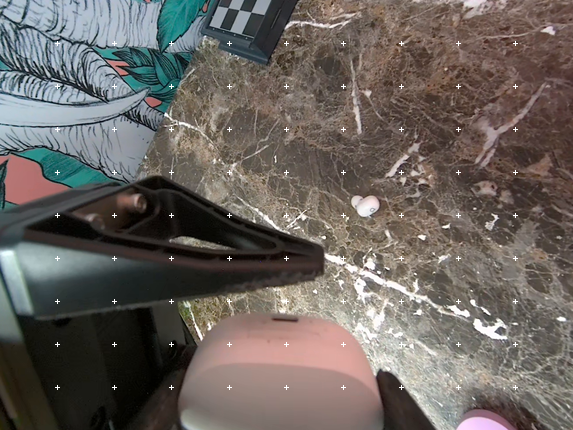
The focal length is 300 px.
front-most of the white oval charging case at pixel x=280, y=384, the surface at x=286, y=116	the white oval charging case at pixel x=280, y=384
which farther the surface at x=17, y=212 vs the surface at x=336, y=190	the surface at x=336, y=190
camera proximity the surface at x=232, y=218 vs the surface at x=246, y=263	the surface at x=246, y=263
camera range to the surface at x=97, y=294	7.4 cm
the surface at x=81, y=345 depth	9.0 cm
